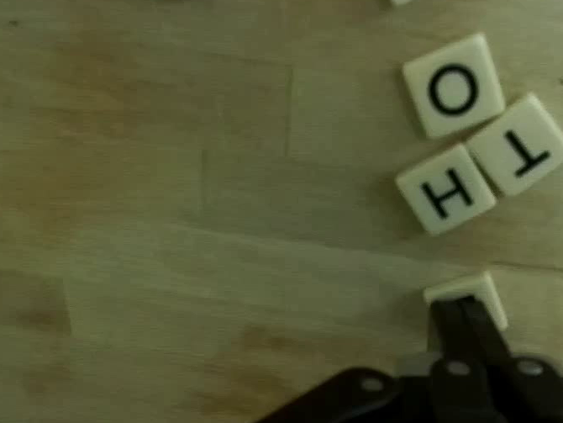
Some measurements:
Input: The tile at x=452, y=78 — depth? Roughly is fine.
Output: ~0.14 m
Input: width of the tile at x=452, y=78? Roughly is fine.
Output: ~0.02 m
